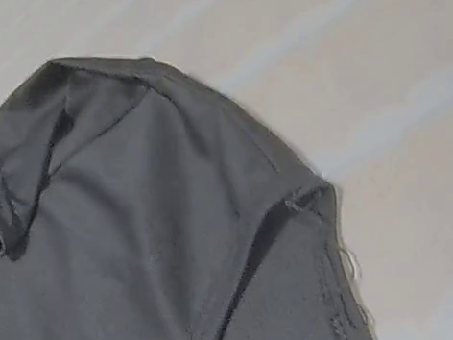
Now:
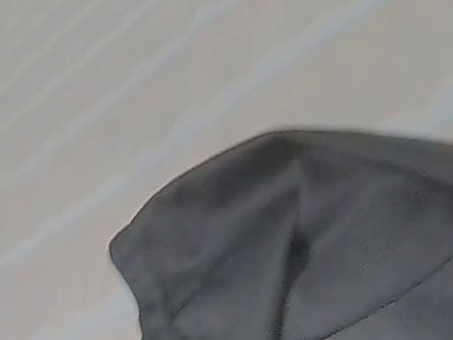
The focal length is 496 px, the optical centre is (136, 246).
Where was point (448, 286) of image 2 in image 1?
[116, 129]
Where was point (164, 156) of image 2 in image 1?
hidden
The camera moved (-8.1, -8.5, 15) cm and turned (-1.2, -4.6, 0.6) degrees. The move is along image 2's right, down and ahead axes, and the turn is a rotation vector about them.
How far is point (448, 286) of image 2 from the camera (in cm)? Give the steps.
Match in image 1: (116, 129)
Lens distortion: too large to triangulate
Depth by eye ≈ 13.1 cm
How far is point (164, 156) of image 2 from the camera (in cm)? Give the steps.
Match in image 1: hidden, so can't triangulate
Depth by eye ≈ 25.6 cm
